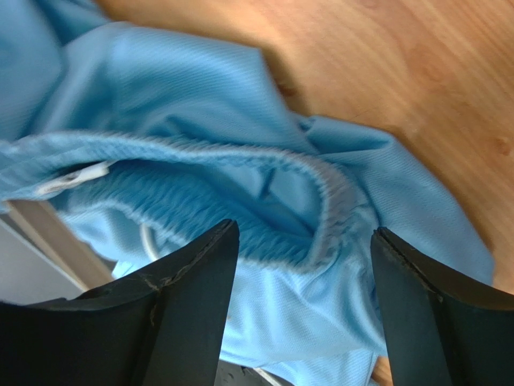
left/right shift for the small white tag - left by 105 mm
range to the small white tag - 172 mm
